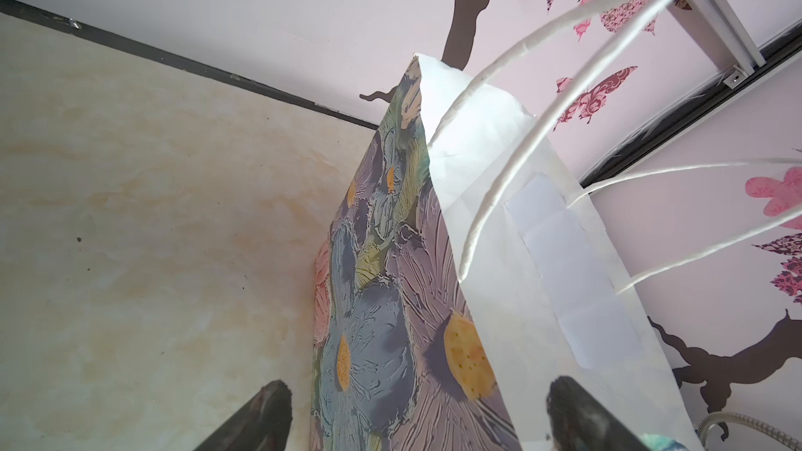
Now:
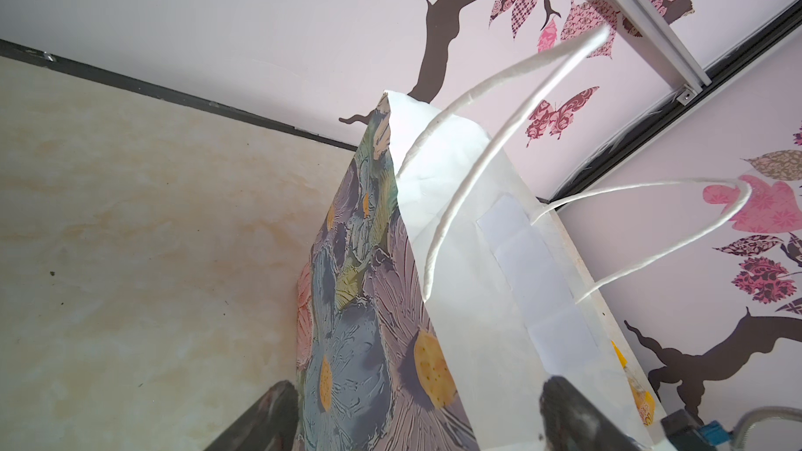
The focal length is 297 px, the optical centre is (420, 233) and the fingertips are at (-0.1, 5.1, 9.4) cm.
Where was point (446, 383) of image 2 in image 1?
[482, 373]
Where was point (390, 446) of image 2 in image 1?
[413, 434]
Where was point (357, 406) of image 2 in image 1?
[377, 389]
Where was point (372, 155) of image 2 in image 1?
[399, 125]
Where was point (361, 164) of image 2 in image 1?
[386, 136]
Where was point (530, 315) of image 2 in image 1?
[561, 304]
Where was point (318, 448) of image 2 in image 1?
[335, 426]
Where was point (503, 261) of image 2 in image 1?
[533, 246]
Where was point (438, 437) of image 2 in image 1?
[470, 430]
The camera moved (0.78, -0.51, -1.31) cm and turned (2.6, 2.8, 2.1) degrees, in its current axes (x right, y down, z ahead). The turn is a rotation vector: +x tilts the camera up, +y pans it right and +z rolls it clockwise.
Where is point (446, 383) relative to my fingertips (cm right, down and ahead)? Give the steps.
Same point in image 1: (482, 373)
Lens distortion: small
Corrected for the turn = (482, 373) rotated by (-2.6, -2.8, -2.1) degrees = (474, 386)
Shift in x = 474 - 446 = 28 px
Pixels from centre = 474 - 420 = 54 px
Depth = (focal length * move right - pixels from centre * move ahead) / shift = (297 * 0.78 - 54 * (-1.31)) / 28 = (231.66 - (-70.74)) / 28 = 302.4 / 28 = 10.8 cm
Right of the camera ≈ 0.9 cm
Down from the camera ≈ 5.1 cm
From the fingertips = (right, down, depth) - fingertips = (0.9, 5.1, 10.8) - (-0.1, 5.1, 9.4) = (1.0, 0.0, 1.4) cm
Between the fingers? maybe
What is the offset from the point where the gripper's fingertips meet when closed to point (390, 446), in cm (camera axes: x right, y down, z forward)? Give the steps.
Same point in image 1: (413, 434)
Lens distortion: small
Corrected for the turn = (413, 434) rotated by (-2.6, -2.8, -2.1) degrees = (406, 455)
Shift in x = 406 - 390 = 16 px
Pixels from centre = 406 - 420 = -14 px
Depth = (focal length * move right - pixels from centre * move ahead) / shift = (297 * 0.78 - (-14) * (-1.31)) / 16 = (231.66 - 18.34) / 16 = 213.32 / 16 = 13.3 cm
Right of the camera ≈ -1.3 cm
Down from the camera ≈ 8.9 cm
From the fingertips = (right, down, depth) - fingertips = (-1.3, 8.9, 13.3) - (-0.1, 5.1, 9.4) = (-1.2, 3.8, 3.9) cm
Between the fingers? no
